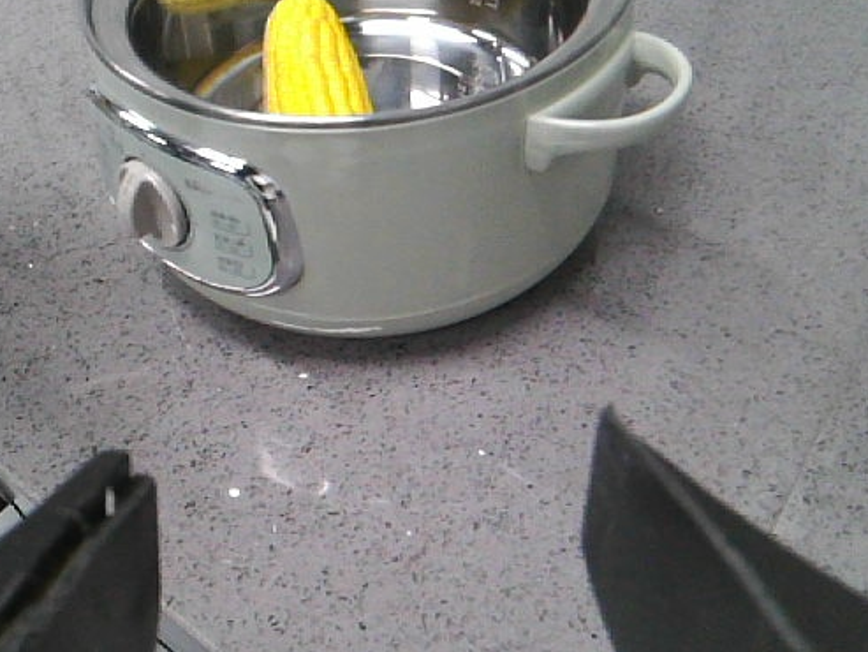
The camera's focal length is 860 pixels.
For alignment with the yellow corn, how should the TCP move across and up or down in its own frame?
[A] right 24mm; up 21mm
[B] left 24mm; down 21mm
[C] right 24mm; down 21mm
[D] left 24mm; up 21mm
D
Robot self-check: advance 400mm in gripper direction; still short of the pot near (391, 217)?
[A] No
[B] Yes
A
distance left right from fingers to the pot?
Right 12mm.
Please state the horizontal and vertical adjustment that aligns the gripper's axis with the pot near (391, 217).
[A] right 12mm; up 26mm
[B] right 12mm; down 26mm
B
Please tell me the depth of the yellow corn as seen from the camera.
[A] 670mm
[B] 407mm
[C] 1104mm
B
